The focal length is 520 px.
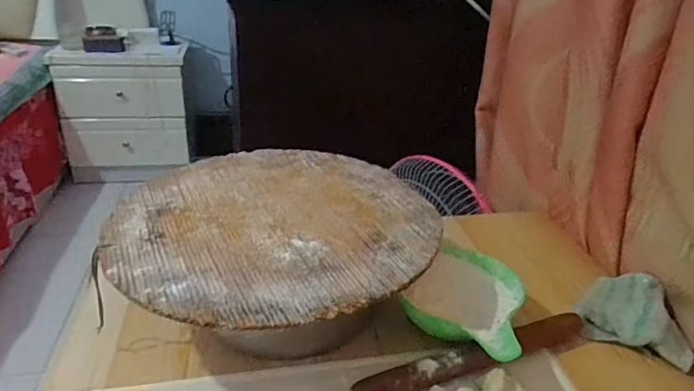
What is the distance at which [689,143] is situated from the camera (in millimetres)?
559

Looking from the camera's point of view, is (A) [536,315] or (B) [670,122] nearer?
(B) [670,122]

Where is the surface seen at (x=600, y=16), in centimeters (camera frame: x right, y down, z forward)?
(32.7, -23.0, 67.3)

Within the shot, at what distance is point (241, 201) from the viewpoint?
2.026 feet

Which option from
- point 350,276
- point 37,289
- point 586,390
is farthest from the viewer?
point 37,289

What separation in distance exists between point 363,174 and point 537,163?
1.136 ft

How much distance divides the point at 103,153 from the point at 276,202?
1623 millimetres

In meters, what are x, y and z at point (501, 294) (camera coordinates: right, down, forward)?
(0.182, 0.116, 0.615)

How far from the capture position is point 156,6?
81.99 inches

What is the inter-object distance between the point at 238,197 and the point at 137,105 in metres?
1.485

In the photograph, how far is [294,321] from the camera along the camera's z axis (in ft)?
1.440

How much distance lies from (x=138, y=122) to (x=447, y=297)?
5.436 feet

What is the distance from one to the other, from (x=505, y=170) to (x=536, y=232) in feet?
0.694

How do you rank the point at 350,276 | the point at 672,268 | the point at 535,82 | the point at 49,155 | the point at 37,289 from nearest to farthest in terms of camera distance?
the point at 350,276 < the point at 672,268 < the point at 535,82 < the point at 37,289 < the point at 49,155

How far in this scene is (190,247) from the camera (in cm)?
53.2

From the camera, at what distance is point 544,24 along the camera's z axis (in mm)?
808

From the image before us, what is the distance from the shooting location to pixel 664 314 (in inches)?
23.73

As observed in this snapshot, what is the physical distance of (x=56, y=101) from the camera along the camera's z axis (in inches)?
73.40

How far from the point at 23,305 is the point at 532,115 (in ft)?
4.471

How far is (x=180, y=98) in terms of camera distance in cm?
193.4

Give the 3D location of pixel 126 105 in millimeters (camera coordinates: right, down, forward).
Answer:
(-809, -328, 1916)

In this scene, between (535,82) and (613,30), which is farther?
(535,82)

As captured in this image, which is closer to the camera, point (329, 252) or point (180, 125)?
point (329, 252)
